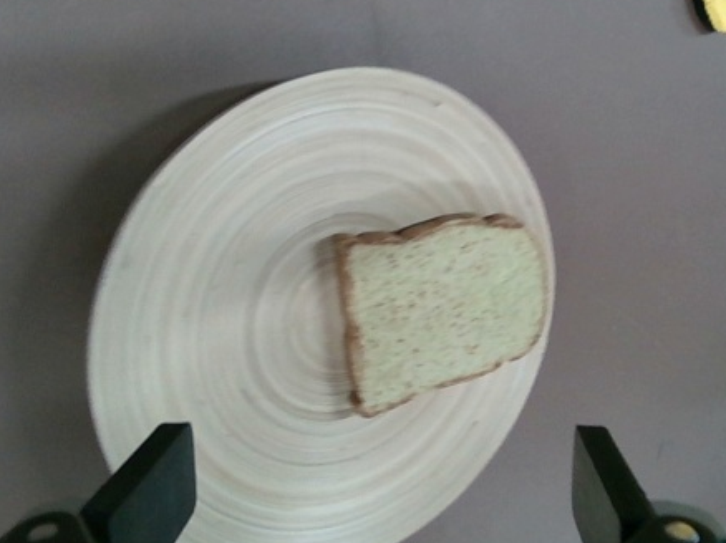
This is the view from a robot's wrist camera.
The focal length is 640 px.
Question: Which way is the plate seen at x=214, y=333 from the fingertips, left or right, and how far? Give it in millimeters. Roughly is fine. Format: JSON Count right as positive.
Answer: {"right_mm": -101}

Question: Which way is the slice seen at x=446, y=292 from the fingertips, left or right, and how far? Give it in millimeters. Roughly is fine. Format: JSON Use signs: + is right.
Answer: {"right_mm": 24}

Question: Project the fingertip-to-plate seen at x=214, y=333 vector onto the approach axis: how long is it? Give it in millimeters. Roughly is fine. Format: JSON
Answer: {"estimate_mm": 175}

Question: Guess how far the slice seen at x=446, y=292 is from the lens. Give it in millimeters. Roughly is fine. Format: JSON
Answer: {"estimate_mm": 407}

